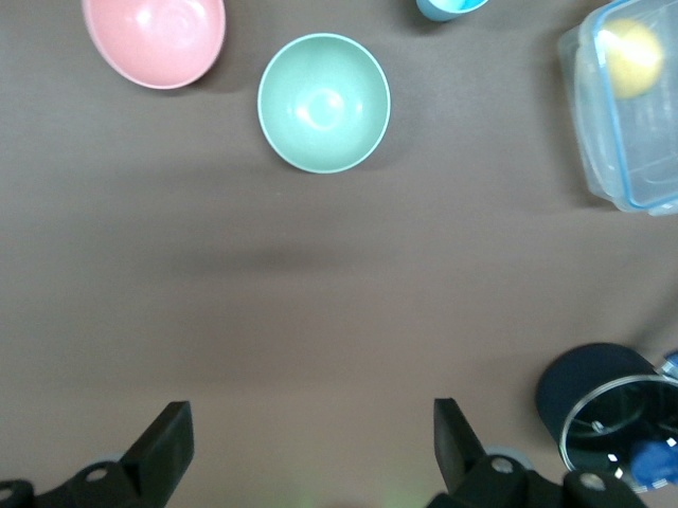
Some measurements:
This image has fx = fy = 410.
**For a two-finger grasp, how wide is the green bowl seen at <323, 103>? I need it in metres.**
0.141 m

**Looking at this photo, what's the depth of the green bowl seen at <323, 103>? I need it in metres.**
0.462 m

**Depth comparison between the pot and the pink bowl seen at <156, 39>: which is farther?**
the pot

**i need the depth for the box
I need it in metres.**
0.431 m

